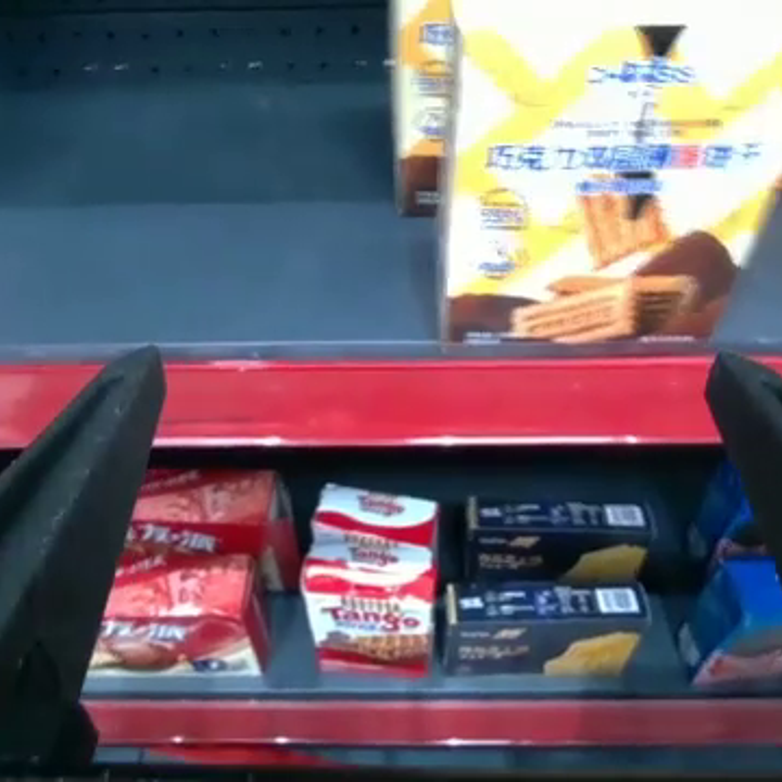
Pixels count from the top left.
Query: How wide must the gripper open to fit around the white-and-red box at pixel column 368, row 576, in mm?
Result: Measured across, the white-and-red box at pixel column 368, row 576 comes to 100 mm.
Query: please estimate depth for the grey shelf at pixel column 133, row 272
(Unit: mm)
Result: From the viewpoint of this photo, the grey shelf at pixel column 133, row 272 is 365 mm away.
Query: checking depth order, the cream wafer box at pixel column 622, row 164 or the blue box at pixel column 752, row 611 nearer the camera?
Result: Of the cream wafer box at pixel column 622, row 164 and the blue box at pixel column 752, row 611, the lower depth value goes to the cream wafer box.
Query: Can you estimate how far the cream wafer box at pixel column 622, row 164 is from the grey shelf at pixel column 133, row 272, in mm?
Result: A straight line from the grey shelf at pixel column 133, row 272 to the cream wafer box at pixel column 622, row 164 would be 245 mm long.
